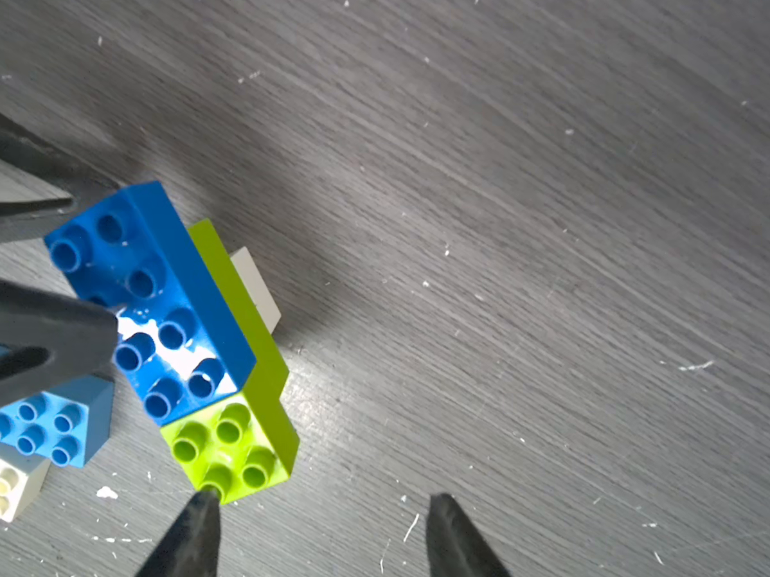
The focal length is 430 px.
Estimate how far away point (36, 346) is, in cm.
9.8
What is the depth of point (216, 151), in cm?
16.8
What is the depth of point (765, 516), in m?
0.181
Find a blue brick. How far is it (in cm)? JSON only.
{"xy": [125, 255], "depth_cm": 11.9}
